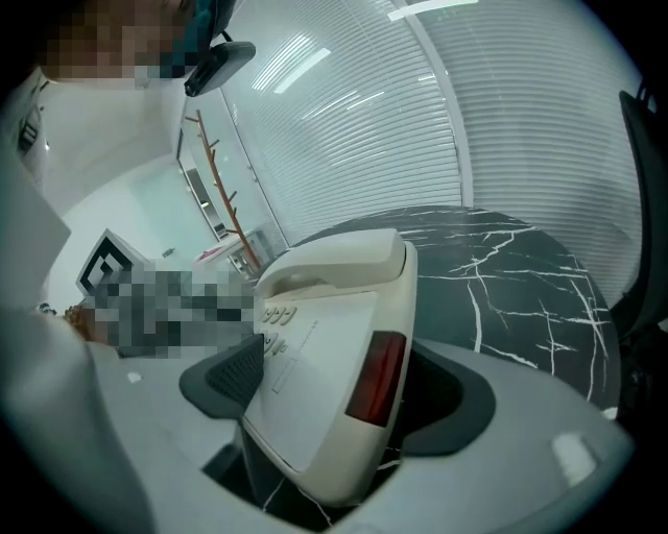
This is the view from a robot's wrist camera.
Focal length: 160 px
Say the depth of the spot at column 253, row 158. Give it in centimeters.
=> roughly 95.2 centimeters
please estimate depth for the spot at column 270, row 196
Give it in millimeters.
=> roughly 1088 millimeters
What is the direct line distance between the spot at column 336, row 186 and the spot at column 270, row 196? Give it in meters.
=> roughly 0.590 meters
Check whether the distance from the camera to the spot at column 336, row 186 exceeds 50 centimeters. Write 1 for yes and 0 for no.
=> 1
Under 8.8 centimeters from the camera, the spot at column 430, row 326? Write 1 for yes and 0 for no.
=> 0
